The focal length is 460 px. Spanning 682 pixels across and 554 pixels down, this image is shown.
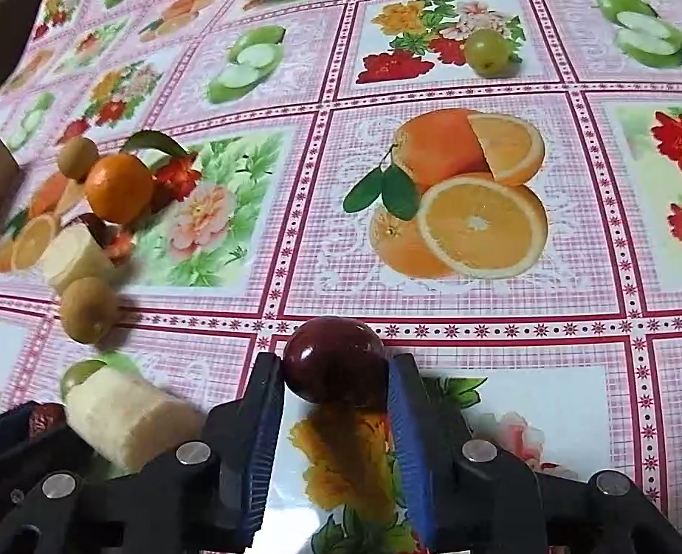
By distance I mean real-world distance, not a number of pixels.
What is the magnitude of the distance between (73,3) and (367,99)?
517 mm

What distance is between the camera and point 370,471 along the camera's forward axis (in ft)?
0.397

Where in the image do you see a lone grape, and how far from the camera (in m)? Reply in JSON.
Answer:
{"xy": [484, 50], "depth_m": 0.191}

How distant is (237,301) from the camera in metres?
0.167

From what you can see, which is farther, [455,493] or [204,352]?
[204,352]

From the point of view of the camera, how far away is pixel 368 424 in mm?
129

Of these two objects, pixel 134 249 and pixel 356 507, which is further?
pixel 134 249

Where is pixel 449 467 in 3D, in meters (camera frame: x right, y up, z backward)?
(0.020, -0.036, -0.078)

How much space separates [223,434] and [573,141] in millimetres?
168

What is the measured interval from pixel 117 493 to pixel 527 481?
75 millimetres

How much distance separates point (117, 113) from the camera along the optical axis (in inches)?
11.15

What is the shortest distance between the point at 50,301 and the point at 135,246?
0.188 feet

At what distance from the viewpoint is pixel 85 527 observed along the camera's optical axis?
2.46 inches

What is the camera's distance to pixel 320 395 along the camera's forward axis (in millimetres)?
124

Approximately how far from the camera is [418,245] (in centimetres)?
16.0

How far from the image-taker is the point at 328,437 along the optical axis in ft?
0.426

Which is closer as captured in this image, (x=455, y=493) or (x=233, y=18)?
(x=455, y=493)

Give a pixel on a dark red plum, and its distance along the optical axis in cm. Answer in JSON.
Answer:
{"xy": [335, 360], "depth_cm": 12.1}

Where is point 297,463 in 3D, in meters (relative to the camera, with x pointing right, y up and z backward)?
(-0.013, -0.056, -0.127)
